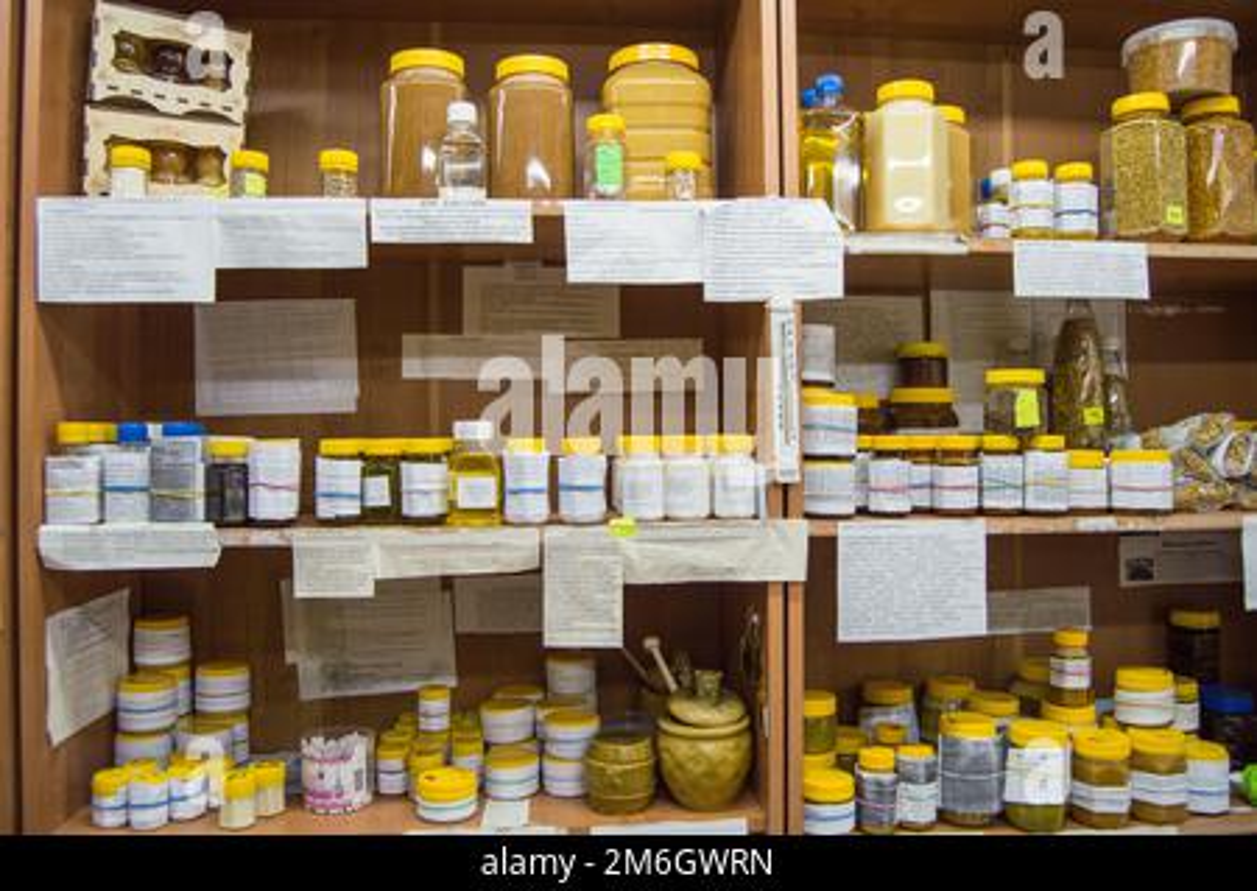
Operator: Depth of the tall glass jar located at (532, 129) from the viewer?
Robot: 1.79 m
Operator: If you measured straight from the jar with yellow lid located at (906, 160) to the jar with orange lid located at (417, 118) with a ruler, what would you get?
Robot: 0.70 m
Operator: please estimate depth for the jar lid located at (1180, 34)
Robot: 1.90 m
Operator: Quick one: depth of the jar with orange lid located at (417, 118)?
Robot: 1.79 m
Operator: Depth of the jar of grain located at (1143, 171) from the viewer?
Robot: 1.84 m
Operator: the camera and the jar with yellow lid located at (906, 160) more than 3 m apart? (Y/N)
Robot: N
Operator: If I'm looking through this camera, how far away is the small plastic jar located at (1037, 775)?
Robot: 1.78 m
